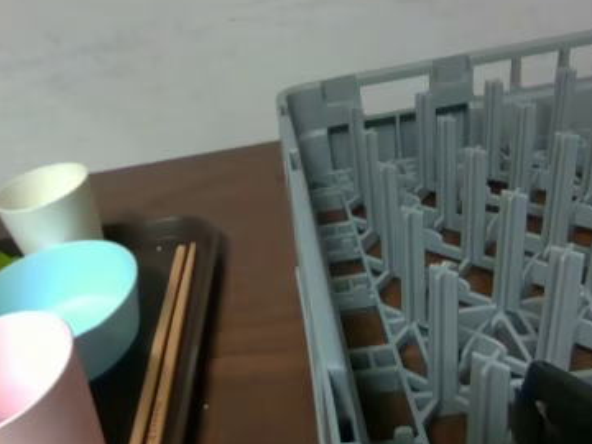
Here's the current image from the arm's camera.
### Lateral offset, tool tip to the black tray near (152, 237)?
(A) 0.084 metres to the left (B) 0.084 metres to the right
(A)

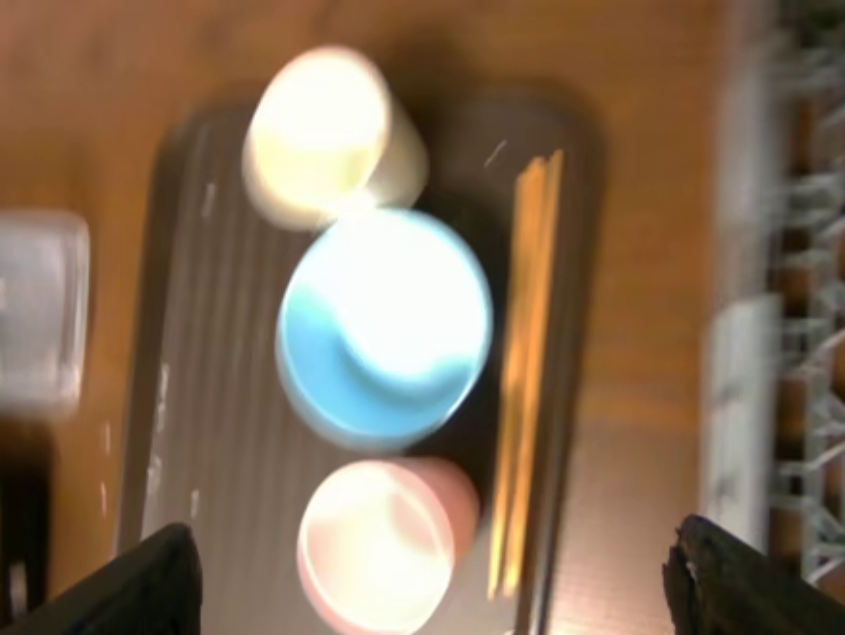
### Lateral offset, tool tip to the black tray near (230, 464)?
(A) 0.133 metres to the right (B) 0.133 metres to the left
(B)

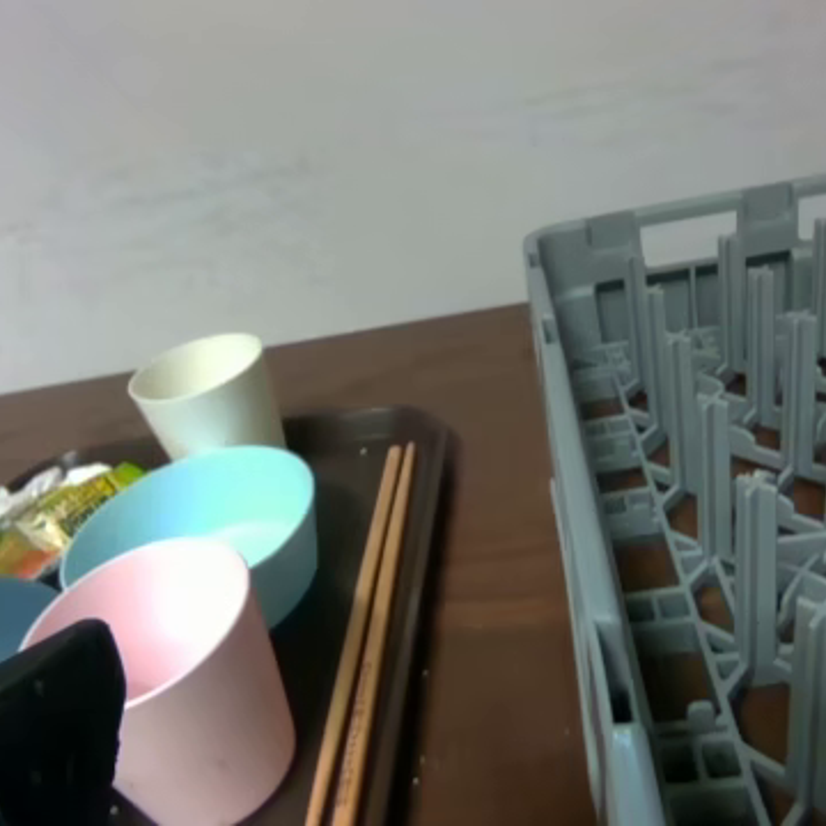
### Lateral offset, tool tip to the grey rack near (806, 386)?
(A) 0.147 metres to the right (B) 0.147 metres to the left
(A)

